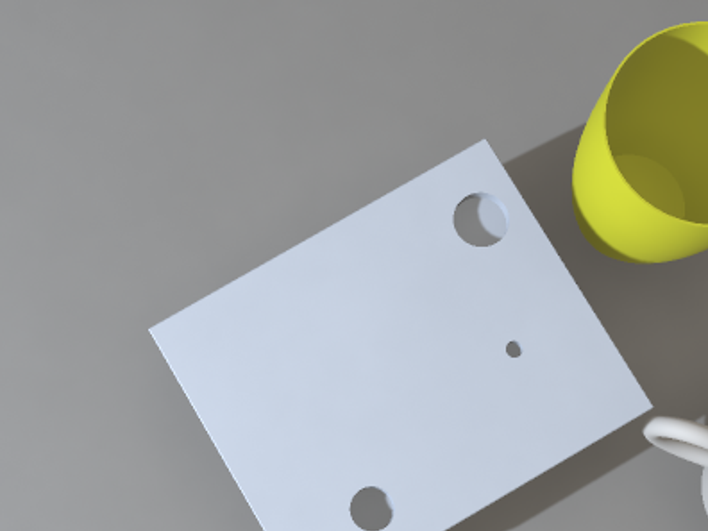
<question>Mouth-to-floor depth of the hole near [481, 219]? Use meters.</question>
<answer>approx. 0.008 m</answer>
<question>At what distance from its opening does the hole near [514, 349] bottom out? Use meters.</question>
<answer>approx. 0.006 m</answer>
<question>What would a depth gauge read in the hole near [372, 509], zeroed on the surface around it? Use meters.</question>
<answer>approx. 0.011 m</answer>
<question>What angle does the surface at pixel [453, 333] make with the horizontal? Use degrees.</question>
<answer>approx. 0°</answer>
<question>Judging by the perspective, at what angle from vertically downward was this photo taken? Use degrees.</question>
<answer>approx. 14°</answer>
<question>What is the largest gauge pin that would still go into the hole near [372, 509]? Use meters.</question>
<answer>approx. 0.020 m</answer>
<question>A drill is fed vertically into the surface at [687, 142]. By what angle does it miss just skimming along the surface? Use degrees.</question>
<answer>approx. 12°</answer>
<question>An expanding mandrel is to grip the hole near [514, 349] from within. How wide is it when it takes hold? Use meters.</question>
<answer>approx. 0.008 m</answer>
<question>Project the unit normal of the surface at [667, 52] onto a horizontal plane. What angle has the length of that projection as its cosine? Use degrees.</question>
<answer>approx. 1°</answer>
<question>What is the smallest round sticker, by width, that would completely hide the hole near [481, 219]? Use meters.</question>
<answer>approx. 0.026 m</answer>
